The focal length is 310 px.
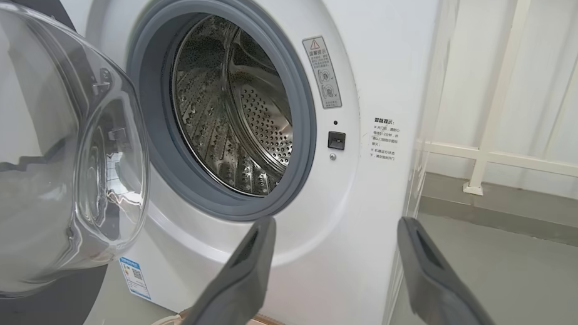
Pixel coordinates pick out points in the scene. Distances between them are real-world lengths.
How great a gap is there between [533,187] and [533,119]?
0.287 metres

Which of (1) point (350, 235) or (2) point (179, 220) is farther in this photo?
(2) point (179, 220)

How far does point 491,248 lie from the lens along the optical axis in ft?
3.057

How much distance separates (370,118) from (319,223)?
6.81 inches

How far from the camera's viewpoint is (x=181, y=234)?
59.3 centimetres

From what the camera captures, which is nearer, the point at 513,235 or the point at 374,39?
the point at 374,39

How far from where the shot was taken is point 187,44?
0.588 metres

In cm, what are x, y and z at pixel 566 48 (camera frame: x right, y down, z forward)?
(96.7, -40.8, 100.6)

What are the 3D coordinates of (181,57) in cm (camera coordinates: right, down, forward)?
(-19.1, -18.6, 60.1)

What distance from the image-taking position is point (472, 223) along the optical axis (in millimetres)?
1083

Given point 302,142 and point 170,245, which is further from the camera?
point 170,245

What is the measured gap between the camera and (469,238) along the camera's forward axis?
99.7cm

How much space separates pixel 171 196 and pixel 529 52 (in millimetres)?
1277

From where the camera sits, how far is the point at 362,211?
38.7 centimetres

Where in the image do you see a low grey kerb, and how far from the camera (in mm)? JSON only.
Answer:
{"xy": [553, 226], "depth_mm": 951}

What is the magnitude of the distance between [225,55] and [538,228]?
1.161 metres

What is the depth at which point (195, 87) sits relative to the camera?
0.781 m

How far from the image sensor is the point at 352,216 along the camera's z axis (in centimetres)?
39.5
